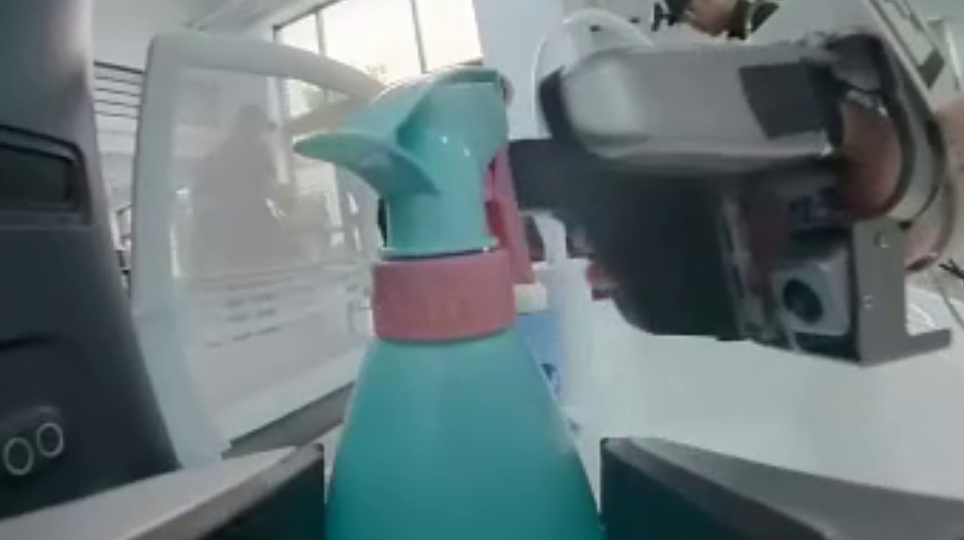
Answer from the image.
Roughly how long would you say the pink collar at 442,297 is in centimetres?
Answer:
2.7
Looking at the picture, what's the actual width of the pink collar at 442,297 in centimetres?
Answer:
1.6
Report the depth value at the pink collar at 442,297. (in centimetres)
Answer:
7.9
